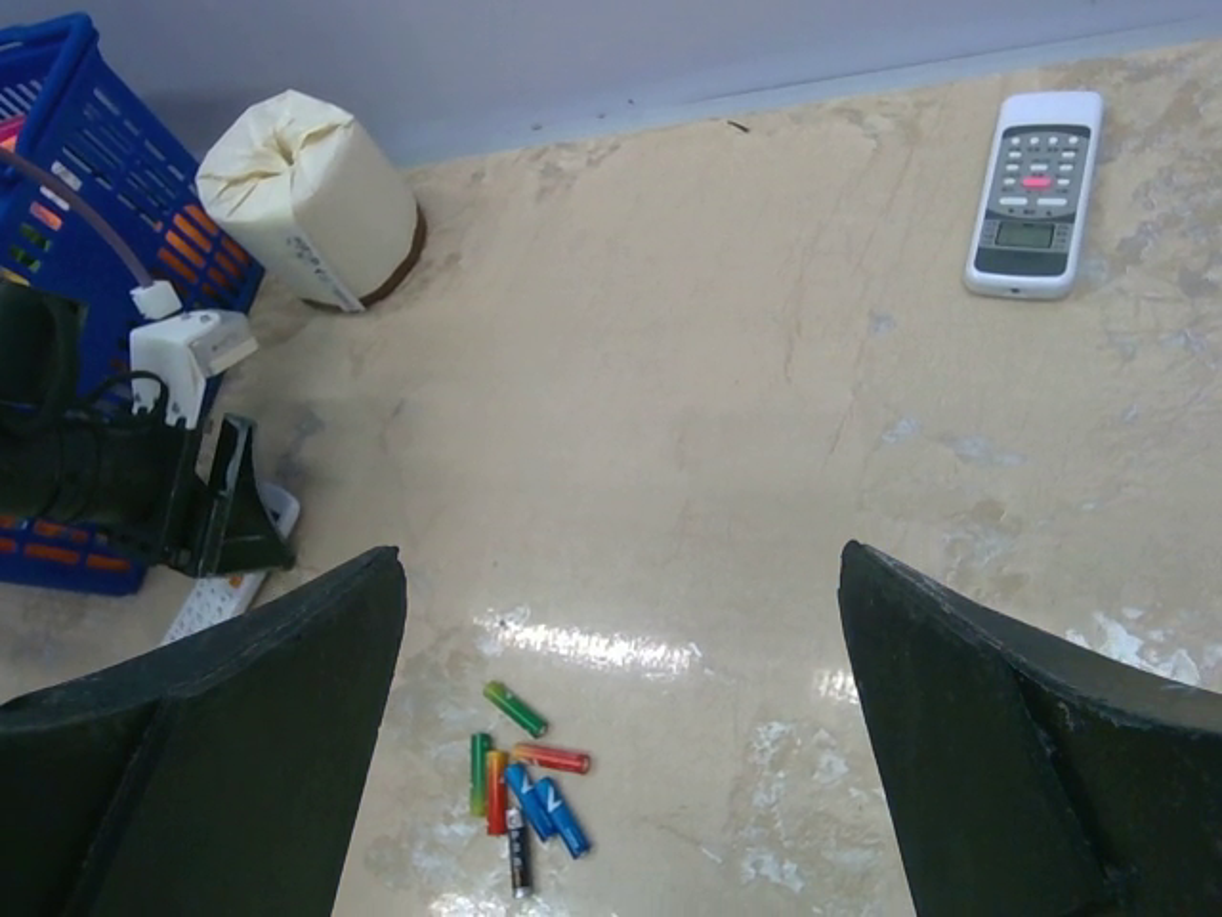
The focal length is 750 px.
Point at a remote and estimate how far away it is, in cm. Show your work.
Position in the image: (1024, 253)
Endpoints: (986, 182), (1087, 203)
Size in the image = √((1087 - 986)² + (203 - 182)²) = 103 px
Physical size ≈ 5.3 cm
Distance = focal length · physical size / size in the image = 750 · 5.3 / 103 = 38.6 cm
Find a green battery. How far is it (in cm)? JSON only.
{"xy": [510, 705], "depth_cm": 42.2}
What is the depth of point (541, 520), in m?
0.467
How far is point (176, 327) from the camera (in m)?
0.436
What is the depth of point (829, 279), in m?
0.456
